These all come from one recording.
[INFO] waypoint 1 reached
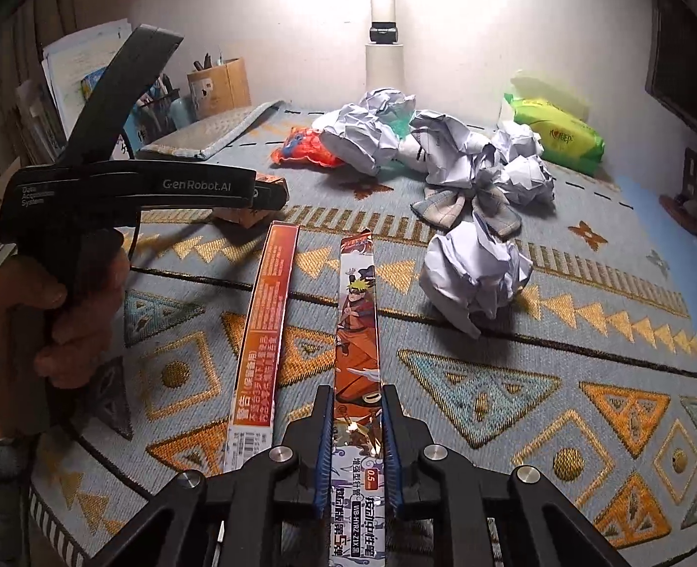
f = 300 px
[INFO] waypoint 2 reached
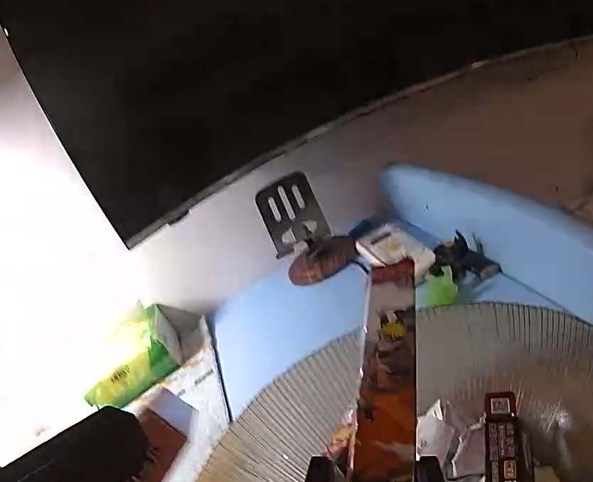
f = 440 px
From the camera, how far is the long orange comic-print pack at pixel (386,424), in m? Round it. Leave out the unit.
0.11
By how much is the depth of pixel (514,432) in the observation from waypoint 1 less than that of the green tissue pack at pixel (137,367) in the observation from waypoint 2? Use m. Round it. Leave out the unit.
0.39
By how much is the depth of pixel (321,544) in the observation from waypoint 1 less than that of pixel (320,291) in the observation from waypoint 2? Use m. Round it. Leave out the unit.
0.42
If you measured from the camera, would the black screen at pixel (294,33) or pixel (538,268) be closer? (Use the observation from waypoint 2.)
pixel (538,268)
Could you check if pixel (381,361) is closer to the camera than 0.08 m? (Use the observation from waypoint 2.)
No
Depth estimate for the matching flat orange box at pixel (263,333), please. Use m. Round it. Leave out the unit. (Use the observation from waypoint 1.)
0.13
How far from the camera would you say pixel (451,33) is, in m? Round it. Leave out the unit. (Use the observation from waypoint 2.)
0.47
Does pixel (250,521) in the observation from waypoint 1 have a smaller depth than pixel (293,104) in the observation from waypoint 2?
Yes
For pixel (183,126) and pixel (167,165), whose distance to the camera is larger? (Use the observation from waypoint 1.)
pixel (183,126)
